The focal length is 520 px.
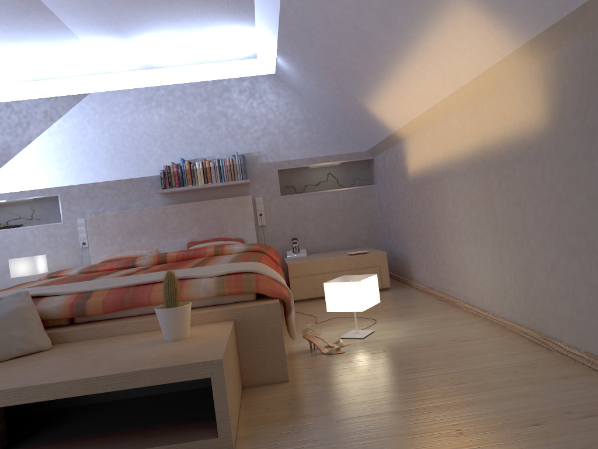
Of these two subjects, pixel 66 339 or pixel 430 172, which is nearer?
pixel 66 339

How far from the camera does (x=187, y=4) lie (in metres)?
3.85

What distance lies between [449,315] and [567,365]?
44.8 inches

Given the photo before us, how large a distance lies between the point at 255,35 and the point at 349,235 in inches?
84.8

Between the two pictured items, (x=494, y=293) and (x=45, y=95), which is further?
(x=45, y=95)

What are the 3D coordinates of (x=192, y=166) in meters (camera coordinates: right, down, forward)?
(-1.05, -0.57, 5.09)

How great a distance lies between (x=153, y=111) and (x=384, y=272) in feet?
9.21

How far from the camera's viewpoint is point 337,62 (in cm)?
379

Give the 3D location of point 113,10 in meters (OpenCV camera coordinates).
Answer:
(-1.35, -1.56, 3.78)

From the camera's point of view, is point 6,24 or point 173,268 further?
point 6,24

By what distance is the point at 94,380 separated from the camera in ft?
5.33

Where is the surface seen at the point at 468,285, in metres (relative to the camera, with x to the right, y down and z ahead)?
(1.05, 0.38, 3.22)

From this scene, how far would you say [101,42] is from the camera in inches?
172

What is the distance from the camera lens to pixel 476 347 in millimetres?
2473

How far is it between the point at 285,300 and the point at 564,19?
5.16 feet

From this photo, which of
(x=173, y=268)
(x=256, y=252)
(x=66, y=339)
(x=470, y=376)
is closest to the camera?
(x=470, y=376)

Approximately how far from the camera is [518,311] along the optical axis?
2.60 metres

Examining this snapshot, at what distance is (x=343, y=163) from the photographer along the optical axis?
567cm

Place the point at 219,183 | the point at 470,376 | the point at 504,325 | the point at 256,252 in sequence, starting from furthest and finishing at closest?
the point at 219,183 > the point at 256,252 > the point at 504,325 > the point at 470,376

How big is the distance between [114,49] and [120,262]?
190cm

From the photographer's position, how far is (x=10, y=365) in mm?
1939

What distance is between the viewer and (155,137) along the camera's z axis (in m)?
5.24

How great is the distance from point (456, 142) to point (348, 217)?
7.65 feet
